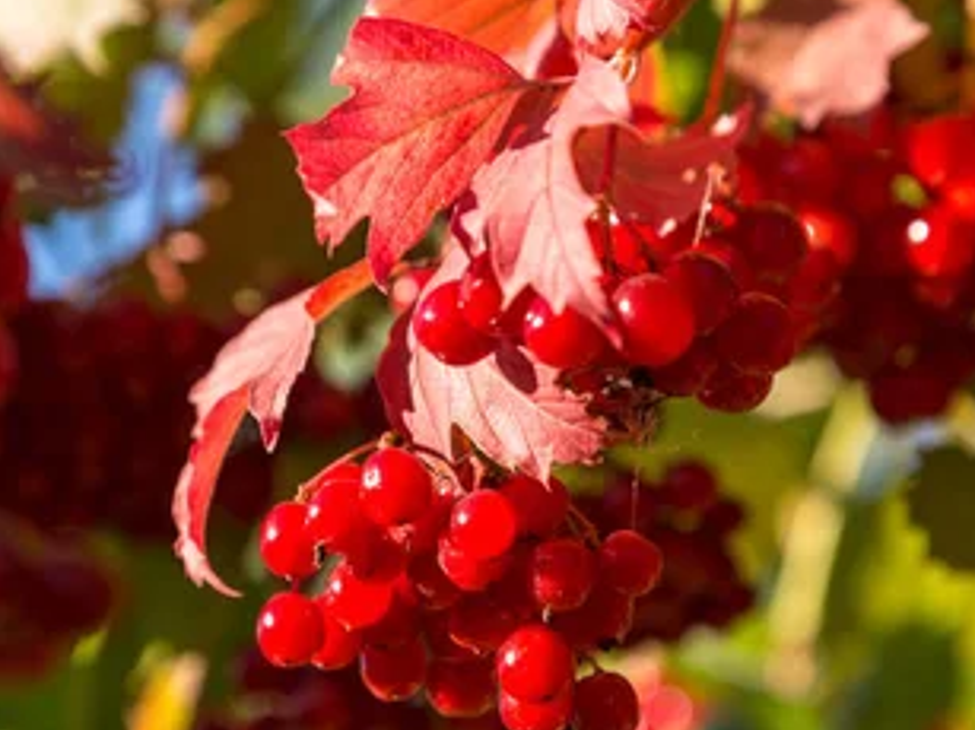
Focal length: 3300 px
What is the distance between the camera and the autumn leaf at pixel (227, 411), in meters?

about 0.405 m

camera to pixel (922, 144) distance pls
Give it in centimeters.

about 47.0 cm

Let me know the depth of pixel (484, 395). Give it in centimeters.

about 37.9 cm

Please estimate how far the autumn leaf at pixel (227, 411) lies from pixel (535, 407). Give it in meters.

about 0.047 m

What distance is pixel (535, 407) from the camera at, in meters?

about 0.376 m

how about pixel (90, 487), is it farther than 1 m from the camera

no

